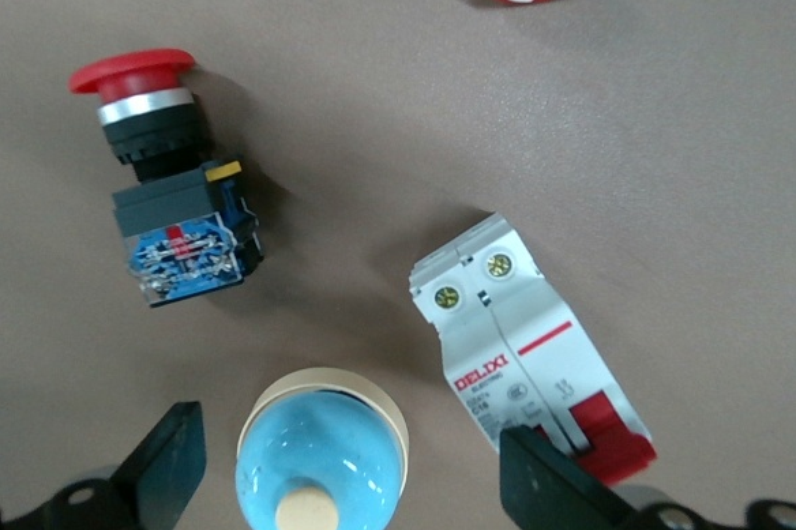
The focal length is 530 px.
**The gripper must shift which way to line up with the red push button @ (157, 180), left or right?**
left

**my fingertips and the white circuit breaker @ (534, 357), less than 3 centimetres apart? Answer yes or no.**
no

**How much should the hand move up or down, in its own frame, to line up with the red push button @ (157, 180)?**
up by 71 millimetres

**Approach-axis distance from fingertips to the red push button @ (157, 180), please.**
~8 millimetres

